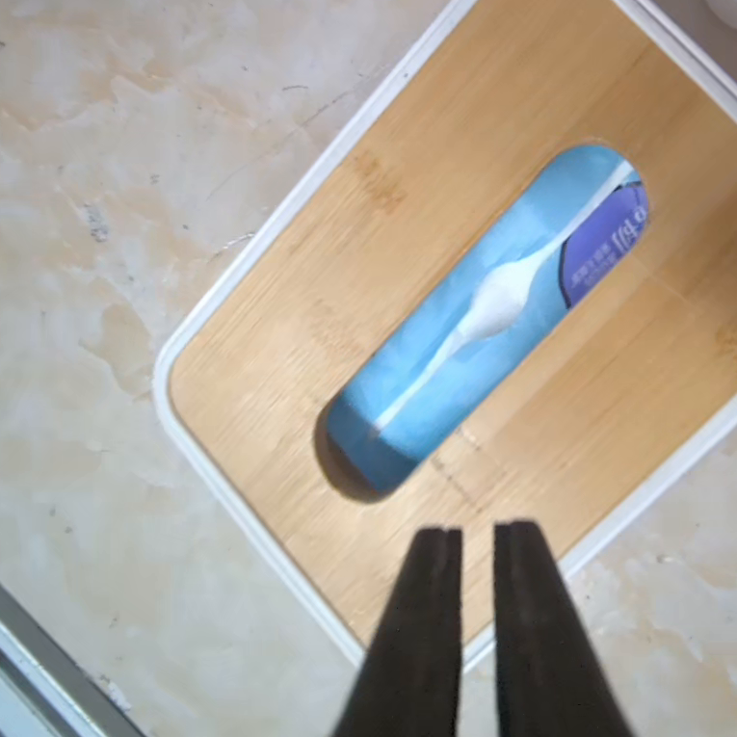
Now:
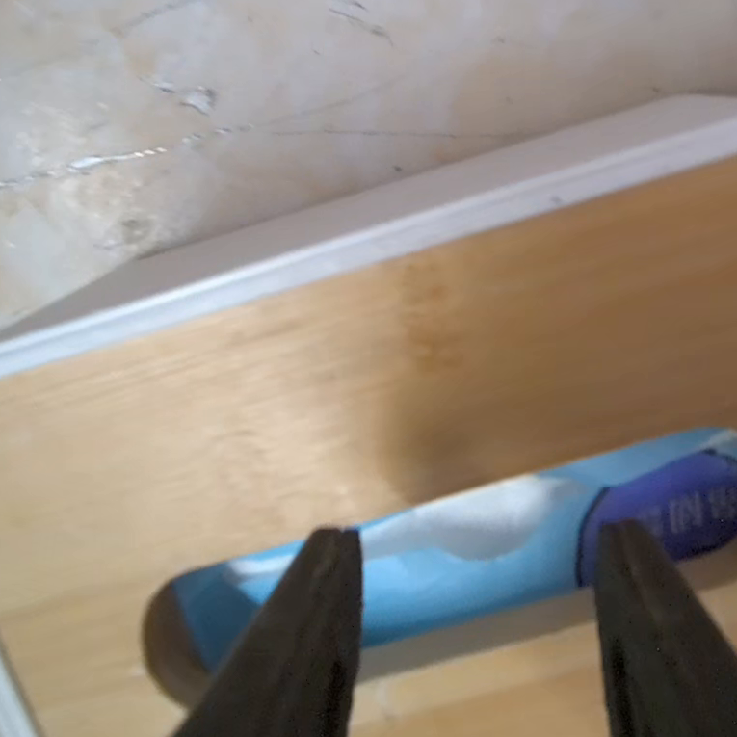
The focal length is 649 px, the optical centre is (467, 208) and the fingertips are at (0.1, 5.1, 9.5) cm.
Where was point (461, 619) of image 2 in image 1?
[507, 375]
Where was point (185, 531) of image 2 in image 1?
[313, 380]
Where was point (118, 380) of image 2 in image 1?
[246, 306]
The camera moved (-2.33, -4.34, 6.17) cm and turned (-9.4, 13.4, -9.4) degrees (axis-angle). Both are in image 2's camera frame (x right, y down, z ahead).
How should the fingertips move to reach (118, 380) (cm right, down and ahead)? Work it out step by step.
Same point in image 1: (246, 306)
Lens distortion: small
Without the rotation = (246, 306) rotated by (9.4, -13.4, 9.4) degrees = (55, 149)
Disparity in y = 149 - 380 = -231 px
Pixels from centre = 149 - 208 = -59 px
Depth = (focal length * move down - pixels from centre * move ahead) / disparity = (649 * (-4.34) - (-59) * 6.17) / (-231) = (-2816.66 - (-364.03)) / (-231) = -2452.63 / (-231) = 10.6 cm
Right of the camera: about -5.7 cm
Down from the camera: about 2.6 cm
From the fingertips = (right, down, depth) - fingertips = (-5.7, 2.6, 10.6) - (0.1, 5.1, 9.5) = (-5.8, -2.5, 1.1) cm
Between the fingers? no
